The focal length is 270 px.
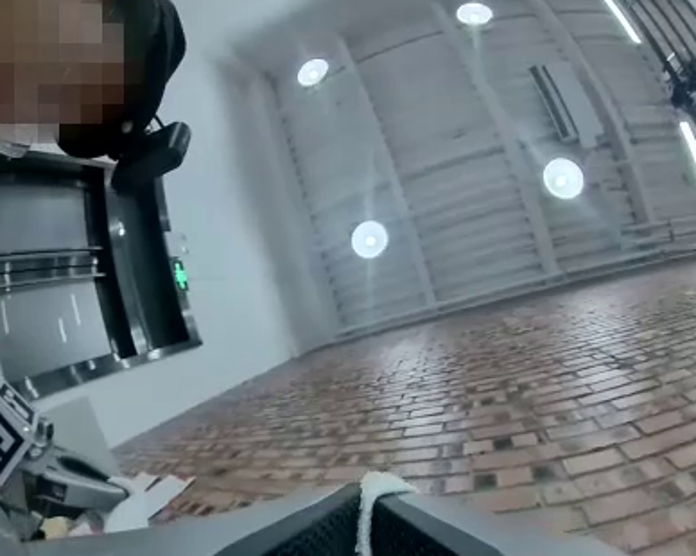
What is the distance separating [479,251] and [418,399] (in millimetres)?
3798

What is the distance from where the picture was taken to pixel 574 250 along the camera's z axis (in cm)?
355.1

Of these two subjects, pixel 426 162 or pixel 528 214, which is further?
pixel 426 162

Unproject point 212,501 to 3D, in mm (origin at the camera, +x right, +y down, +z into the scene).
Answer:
(-399, 590, 547)

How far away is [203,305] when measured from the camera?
9.161 feet

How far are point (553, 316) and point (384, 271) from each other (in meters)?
3.21

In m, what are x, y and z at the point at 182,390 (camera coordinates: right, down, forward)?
(-1.562, 0.955, 2.156)

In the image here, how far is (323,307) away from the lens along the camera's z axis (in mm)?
4604

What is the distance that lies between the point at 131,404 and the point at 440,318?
3397 mm

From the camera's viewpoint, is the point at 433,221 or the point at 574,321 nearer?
the point at 574,321

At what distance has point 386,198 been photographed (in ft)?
15.32

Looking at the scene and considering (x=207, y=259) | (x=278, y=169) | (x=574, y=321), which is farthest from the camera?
(x=278, y=169)

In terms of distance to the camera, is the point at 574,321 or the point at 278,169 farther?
the point at 278,169

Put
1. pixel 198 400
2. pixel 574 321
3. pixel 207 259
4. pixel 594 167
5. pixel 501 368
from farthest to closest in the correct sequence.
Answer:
1. pixel 594 167
2. pixel 207 259
3. pixel 198 400
4. pixel 574 321
5. pixel 501 368

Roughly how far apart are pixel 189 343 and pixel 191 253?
3.395ft

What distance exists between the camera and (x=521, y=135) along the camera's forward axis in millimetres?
3927

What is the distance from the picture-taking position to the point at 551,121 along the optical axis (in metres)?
3.73

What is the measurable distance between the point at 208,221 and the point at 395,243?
2.82m

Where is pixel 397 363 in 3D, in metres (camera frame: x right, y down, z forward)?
(0.304, 0.520, 1.585)

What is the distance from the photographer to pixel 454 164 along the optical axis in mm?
4329

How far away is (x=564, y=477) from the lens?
0.30 metres

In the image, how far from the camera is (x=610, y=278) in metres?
2.39

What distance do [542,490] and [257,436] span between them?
1043 millimetres
